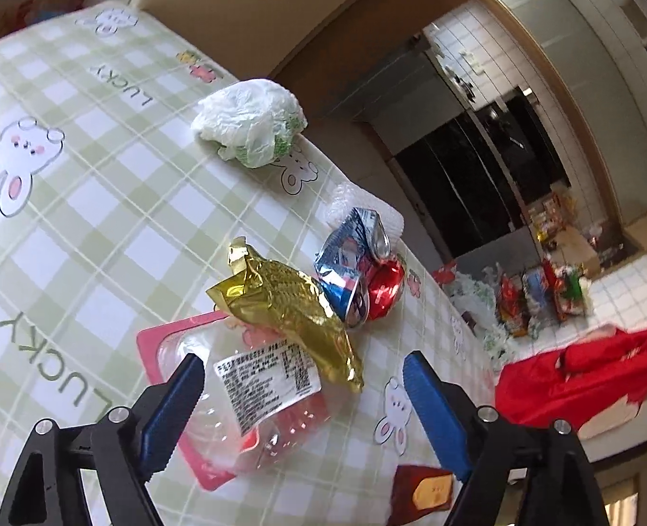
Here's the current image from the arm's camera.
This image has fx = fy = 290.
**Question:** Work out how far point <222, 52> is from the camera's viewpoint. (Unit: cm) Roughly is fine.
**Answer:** Close to 50 cm.

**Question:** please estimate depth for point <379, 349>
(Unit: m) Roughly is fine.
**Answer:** Depth: 0.34 m.

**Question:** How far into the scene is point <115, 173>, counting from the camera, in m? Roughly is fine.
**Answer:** Its depth is about 0.19 m.

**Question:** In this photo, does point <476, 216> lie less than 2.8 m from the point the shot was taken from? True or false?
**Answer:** true

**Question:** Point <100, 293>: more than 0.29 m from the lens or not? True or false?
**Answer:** false

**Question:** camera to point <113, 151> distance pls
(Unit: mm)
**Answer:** It's about 191 mm away.

